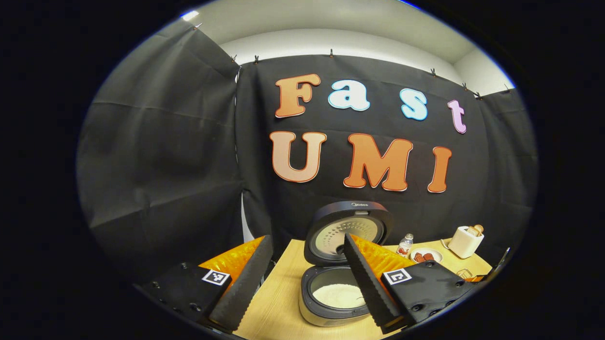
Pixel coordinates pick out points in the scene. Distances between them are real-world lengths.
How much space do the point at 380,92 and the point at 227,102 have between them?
91.8 cm

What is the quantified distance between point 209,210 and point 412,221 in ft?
3.591

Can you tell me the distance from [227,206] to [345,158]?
721mm

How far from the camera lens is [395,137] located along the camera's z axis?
27.11 inches

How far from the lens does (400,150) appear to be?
68.1 cm

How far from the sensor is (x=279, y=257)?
3.459ft

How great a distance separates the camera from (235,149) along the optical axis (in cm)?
92.2

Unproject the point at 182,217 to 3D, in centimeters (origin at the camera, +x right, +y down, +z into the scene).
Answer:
(-49.5, 21.9, 46.5)

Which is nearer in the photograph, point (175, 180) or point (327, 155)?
point (175, 180)

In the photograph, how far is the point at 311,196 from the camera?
845mm

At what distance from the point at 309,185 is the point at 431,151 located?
2.408 ft

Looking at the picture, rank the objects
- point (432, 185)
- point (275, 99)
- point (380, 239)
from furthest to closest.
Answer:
point (275, 99) → point (432, 185) → point (380, 239)

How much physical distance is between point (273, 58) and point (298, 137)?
73.2 cm

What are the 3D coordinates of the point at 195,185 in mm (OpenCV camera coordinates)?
(-480, 77, 571)

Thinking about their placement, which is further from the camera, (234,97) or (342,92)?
(234,97)

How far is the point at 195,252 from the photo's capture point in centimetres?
49.3

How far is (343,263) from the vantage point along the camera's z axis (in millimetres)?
373

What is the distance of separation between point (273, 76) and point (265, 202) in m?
0.972

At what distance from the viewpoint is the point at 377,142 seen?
717 millimetres

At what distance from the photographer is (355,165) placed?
758 mm

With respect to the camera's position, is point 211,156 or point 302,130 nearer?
point 211,156

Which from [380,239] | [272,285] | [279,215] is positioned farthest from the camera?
[279,215]

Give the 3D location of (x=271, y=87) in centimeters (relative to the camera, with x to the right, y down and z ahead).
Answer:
(-20.0, -59.4, 84.3)
